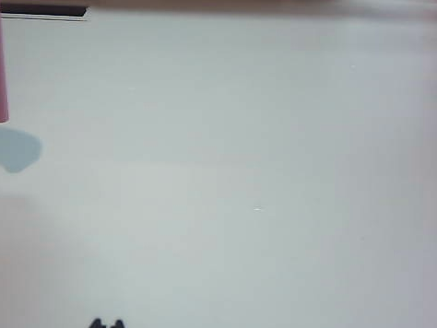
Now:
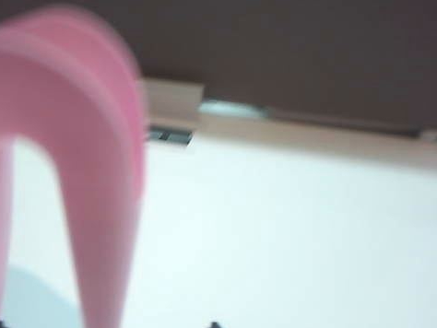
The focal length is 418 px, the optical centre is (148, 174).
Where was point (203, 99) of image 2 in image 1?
out of view
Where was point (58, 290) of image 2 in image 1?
out of view
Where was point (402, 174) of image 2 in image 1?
[262, 20]
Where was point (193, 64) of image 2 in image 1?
out of view
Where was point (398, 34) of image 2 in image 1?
out of view
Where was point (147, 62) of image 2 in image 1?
out of view
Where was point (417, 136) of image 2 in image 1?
out of view
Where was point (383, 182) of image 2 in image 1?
[245, 27]
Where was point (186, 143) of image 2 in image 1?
[83, 15]
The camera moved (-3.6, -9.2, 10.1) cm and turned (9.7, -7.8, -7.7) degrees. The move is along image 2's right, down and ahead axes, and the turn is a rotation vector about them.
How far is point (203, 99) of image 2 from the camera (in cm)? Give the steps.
In image 1: out of view, so can't triangulate
Estimated depth ≈ 64.7 cm
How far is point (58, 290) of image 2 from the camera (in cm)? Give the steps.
In image 1: out of view, so can't triangulate
Estimated depth ≈ 31.8 cm
